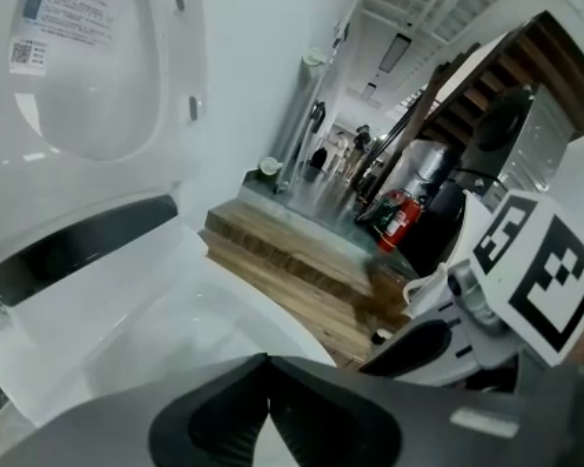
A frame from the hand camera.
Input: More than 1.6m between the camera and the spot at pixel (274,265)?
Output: no
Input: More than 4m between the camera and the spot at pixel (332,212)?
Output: no
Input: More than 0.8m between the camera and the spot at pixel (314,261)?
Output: yes
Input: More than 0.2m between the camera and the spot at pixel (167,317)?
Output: yes
